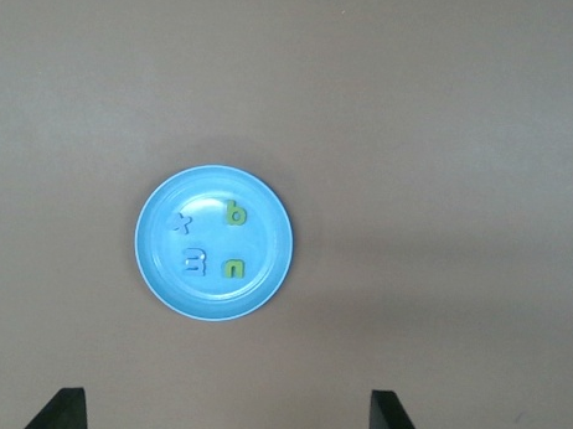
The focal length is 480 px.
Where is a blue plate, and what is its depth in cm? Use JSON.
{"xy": [213, 236], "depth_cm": 62.9}
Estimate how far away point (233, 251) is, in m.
0.63
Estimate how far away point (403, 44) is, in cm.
60.8
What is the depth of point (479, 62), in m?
0.61
